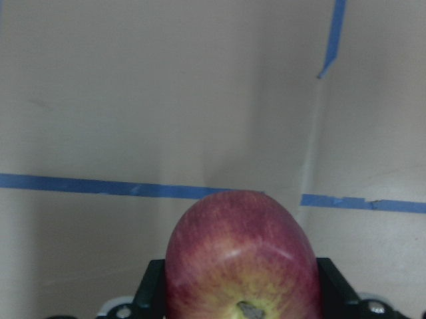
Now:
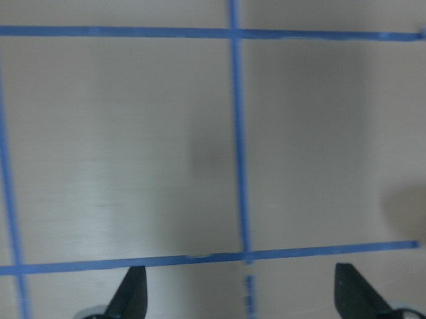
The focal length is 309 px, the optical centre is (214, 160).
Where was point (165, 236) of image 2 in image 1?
out of view
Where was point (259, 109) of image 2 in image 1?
out of view
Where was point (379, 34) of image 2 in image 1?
out of view
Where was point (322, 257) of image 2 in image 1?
[117, 199]
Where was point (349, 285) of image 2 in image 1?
on the gripper
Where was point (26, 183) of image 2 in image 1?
out of view
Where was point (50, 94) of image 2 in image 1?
out of view
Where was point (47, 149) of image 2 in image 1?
out of view
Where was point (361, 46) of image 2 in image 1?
out of view
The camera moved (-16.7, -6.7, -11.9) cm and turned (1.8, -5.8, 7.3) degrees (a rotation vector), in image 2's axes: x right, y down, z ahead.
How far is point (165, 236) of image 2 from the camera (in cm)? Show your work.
In image 1: out of view, so can't triangulate
Depth ≈ 33.3 cm
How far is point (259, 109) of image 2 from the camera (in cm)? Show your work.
In image 1: out of view, so can't triangulate
Depth ≈ 33.2 cm
